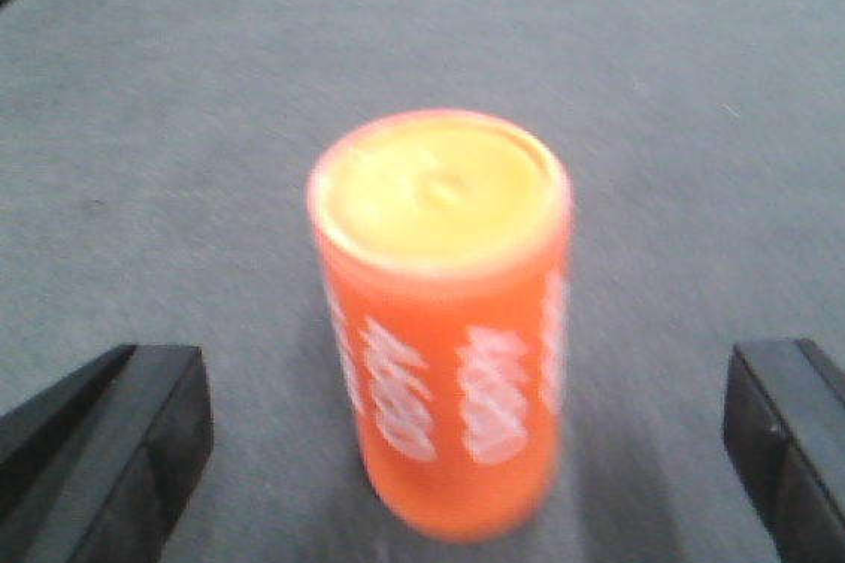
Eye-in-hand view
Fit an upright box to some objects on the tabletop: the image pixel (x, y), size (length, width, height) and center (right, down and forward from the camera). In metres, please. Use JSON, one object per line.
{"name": "orange cylindrical bottle", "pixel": [442, 236], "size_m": [0.047, 0.045, 0.080], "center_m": [0.005, 0.011, 0.152]}

